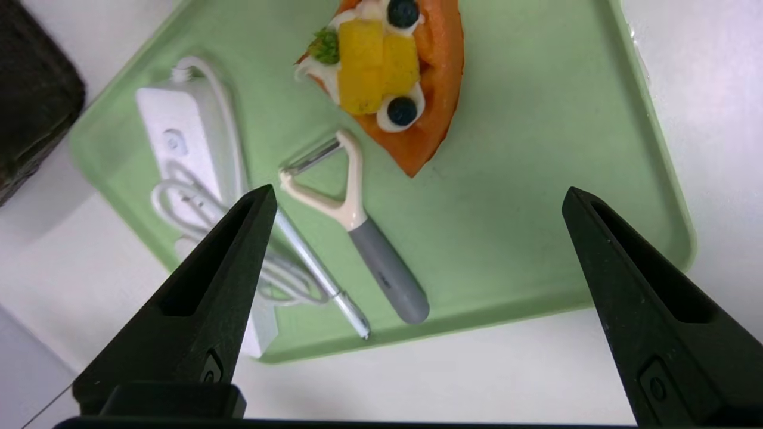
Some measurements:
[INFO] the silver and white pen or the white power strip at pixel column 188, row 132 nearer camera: the white power strip
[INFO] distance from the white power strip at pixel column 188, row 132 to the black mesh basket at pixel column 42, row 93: 11.1 cm
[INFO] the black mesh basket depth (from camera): 25.5 cm
